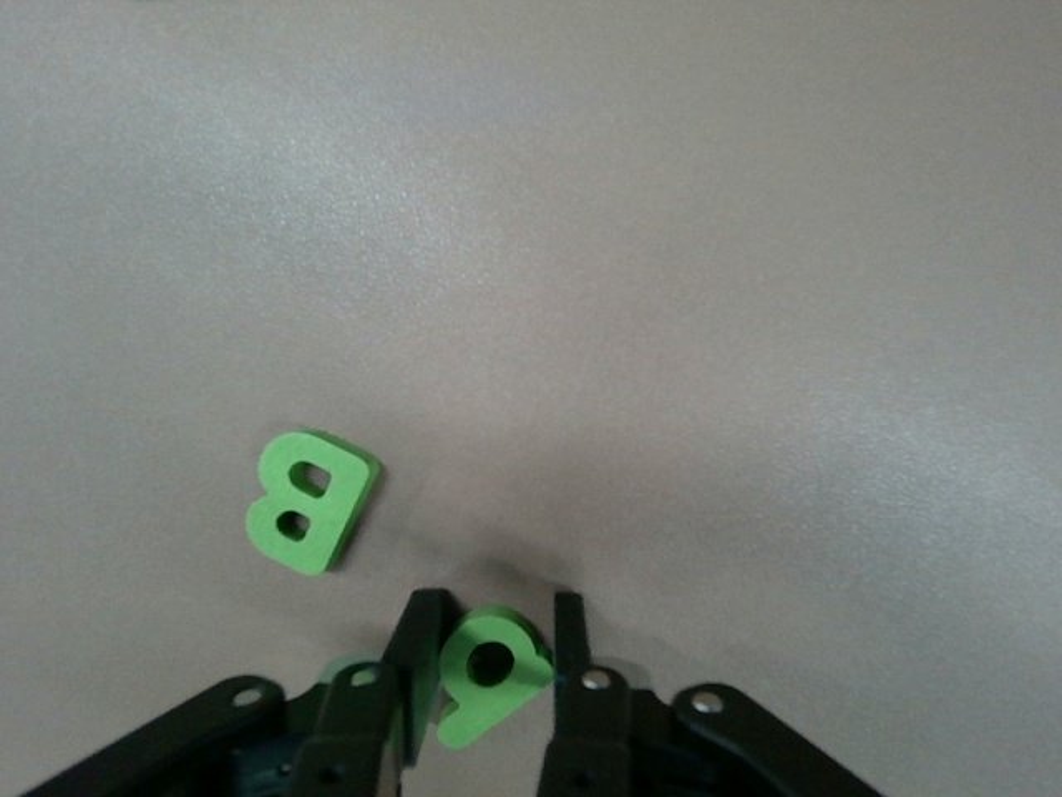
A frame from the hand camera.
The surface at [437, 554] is 0.0 inches above the table.
